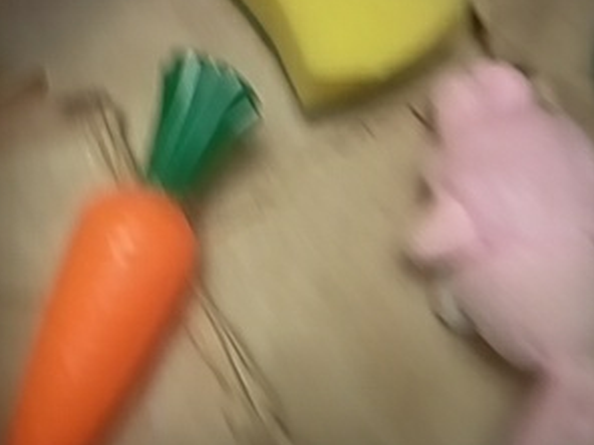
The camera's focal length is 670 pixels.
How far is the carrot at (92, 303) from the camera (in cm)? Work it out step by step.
True span ≈ 2.9 cm
Opposite edges: (53, 288), (167, 332)
Span in the image = √((167 - 53)² + (332 - 288)²) = 122 px
Distance = focal length × true span / span in the image = 670 × 2.9 / 122 = 15.9 cm
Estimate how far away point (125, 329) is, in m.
0.153
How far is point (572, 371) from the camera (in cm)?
14.8
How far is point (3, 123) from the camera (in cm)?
17.3
